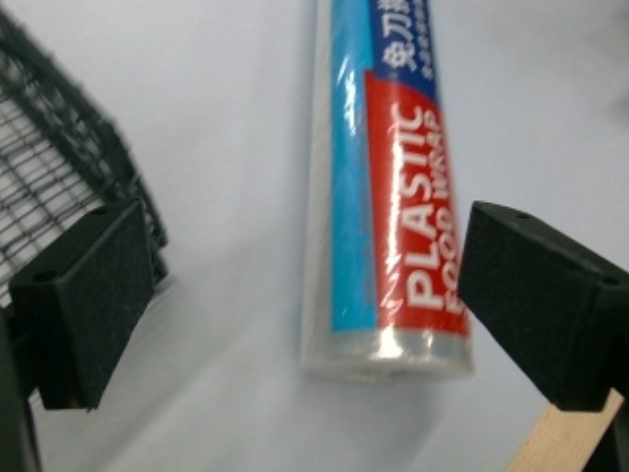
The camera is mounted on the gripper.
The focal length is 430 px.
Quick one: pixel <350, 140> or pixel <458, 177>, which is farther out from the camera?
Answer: pixel <458, 177>
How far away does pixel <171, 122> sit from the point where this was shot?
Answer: about 8.6 inches
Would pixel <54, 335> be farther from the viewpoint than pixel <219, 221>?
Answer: no
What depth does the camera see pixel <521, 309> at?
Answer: about 3.5 inches
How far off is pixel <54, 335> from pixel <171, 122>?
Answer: about 6.8 inches
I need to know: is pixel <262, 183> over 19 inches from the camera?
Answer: no
